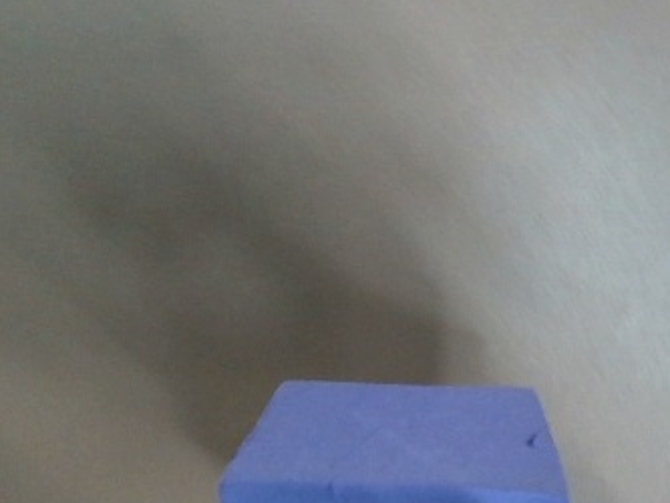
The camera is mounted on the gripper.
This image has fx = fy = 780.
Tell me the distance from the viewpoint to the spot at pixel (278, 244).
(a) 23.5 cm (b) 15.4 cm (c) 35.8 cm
a
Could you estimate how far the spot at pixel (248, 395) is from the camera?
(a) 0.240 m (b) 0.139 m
a
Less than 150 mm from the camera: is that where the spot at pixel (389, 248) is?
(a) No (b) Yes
a
